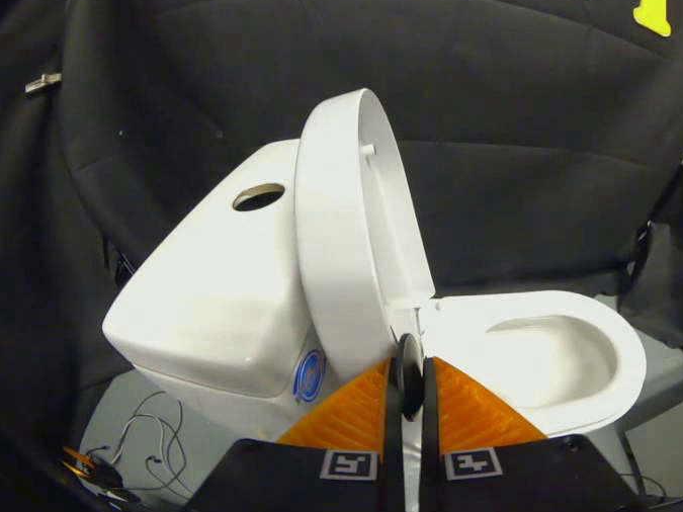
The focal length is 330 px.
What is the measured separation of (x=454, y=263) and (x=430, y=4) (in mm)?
750

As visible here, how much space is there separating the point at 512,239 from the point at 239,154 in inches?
29.21

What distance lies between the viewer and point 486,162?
26.39 inches

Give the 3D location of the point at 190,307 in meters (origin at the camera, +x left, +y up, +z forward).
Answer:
(0.090, -0.035, 0.180)

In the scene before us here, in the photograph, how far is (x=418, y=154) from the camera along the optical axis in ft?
2.190

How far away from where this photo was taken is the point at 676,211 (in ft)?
2.186

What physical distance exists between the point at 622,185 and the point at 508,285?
51.5 cm

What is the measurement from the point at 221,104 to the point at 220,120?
0.133 ft

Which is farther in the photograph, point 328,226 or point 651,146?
point 651,146

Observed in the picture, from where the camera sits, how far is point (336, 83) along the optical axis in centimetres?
56.8

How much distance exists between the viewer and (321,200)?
134mm

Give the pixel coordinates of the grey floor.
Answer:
(141, 408)

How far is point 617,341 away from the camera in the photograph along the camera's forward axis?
403 millimetres

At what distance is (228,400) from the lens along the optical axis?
0.180 meters

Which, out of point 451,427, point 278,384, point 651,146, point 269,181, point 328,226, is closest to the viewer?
point 451,427

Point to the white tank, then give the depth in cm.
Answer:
(211, 301), 18.2 cm

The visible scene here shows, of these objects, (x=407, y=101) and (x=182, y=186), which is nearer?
(x=407, y=101)

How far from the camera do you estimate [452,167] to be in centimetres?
68.5

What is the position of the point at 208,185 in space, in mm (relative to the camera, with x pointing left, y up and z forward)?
(323, 181, 732)
